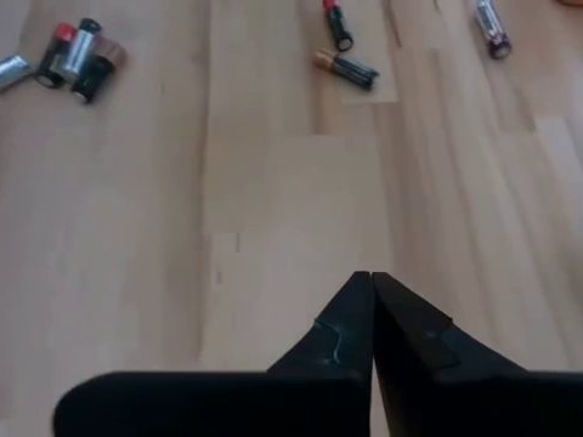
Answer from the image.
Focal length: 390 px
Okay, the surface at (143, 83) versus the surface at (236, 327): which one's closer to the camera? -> the surface at (236, 327)
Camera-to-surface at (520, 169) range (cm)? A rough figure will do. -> 25 cm
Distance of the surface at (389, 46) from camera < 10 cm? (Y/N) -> N
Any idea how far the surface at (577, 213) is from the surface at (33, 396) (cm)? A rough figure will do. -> 33 cm
